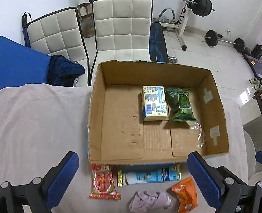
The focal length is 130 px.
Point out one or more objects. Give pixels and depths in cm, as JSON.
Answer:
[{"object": "red packet", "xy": [104, 183], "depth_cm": 28.2}, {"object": "orange packet", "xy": [186, 195], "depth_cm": 26.6}, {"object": "lilac cloth", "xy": [150, 201], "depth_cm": 25.7}, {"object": "tabletop", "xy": [29, 122], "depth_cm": 35.3}, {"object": "cardboard box", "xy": [97, 117], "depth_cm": 32.0}]

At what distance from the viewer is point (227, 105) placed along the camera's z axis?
0.417m

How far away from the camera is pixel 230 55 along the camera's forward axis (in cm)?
165.6

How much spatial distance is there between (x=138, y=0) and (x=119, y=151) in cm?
81.4

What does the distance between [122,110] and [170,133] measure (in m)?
0.152

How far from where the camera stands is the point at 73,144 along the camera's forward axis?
0.337 m

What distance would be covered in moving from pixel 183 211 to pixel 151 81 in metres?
0.384

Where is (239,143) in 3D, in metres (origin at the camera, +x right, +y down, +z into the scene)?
(0.396, 0.127, 0.351)

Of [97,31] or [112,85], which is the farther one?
[97,31]

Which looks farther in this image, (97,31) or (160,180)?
(97,31)

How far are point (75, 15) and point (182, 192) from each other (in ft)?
3.112

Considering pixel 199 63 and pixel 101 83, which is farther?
pixel 199 63

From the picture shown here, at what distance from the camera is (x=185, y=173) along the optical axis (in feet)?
1.027

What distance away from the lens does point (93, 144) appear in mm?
281

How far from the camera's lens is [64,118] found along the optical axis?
369mm

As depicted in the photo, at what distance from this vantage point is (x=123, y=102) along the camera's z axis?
394 millimetres

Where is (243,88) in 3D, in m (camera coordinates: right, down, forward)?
(1.562, -0.273, 1.348)

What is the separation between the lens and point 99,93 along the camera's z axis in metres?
0.344
